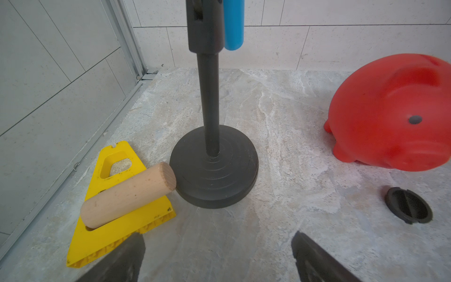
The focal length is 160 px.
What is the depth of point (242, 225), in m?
0.156
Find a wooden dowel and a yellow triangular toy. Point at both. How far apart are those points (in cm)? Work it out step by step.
Wooden dowel: pixel (129, 195), depth: about 14.4 cm
Yellow triangular toy: pixel (109, 236), depth: about 14.3 cm
Offset in the image plane: about 3.9 cm
Depth offset = 14.4 - 14.3 = 0.1 cm
Straight-line distance = sqrt(offset in the image plane^2 + depth offset^2) = sqrt(3.9^2 + 0.1^2) = 3.9 cm
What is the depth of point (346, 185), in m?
0.176
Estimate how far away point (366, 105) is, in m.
0.151
